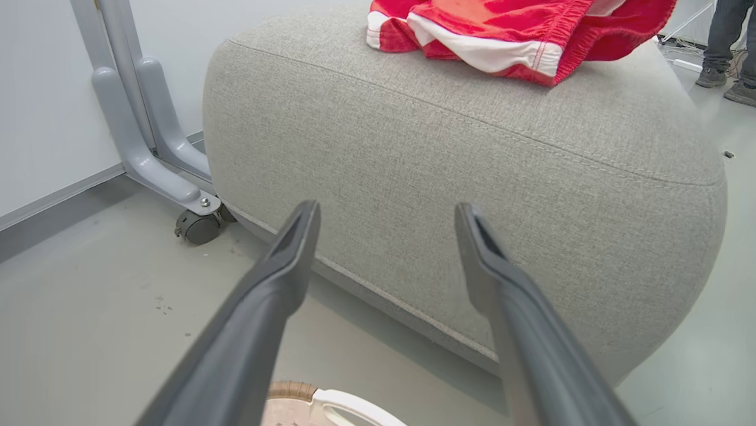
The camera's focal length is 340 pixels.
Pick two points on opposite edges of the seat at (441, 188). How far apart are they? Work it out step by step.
Actual size ≈ 51.5 cm
Edges: (208, 159), (725, 225)
Size in the image = √((725 - 208)² + (225 - 159)²) = 521 px
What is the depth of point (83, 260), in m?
0.491
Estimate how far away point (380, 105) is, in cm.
29.5
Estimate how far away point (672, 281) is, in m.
0.241
